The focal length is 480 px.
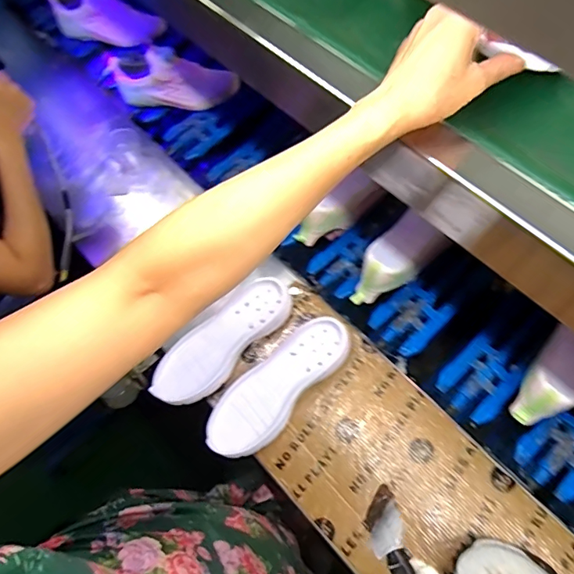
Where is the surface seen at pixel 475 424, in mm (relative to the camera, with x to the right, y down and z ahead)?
(272, 198, 693)

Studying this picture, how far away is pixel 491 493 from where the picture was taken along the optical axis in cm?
61.8

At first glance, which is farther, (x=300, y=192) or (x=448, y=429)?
(x=448, y=429)

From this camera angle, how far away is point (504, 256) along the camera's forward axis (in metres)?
0.757

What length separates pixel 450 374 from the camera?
72.7 centimetres

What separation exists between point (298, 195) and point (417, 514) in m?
0.474

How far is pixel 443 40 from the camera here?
0.334m

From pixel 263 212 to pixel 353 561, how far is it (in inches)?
19.02

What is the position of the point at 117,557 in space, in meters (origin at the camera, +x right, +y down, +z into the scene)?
(-0.146, 0.234, 0.414)

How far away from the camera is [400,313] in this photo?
2.496 ft

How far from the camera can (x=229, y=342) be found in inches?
27.40

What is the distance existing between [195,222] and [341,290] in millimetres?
470

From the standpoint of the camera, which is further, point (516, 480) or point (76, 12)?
point (76, 12)

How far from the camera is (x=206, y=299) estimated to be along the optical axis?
364 millimetres

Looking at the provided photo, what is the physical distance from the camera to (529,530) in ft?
1.965

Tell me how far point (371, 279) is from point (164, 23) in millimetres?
682

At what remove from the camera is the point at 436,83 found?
339mm

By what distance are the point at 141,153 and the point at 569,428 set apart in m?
0.816

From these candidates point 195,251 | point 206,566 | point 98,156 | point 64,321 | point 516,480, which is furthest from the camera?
point 98,156

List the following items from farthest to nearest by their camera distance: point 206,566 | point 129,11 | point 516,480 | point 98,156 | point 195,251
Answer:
point 129,11 → point 98,156 → point 516,480 → point 206,566 → point 195,251

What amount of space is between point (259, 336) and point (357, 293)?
0.554 ft

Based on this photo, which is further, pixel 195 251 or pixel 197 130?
pixel 197 130

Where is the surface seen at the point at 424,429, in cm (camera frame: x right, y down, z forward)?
(18.9, 19.6, 65.9)
